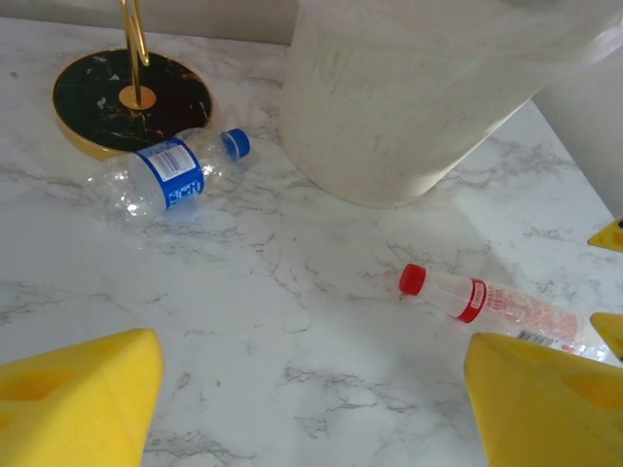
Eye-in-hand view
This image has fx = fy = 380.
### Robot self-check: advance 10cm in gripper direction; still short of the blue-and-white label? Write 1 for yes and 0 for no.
1

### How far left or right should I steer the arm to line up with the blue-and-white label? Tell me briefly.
Close to 12.5cm left.

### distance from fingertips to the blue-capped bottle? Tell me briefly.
approx 26.8cm

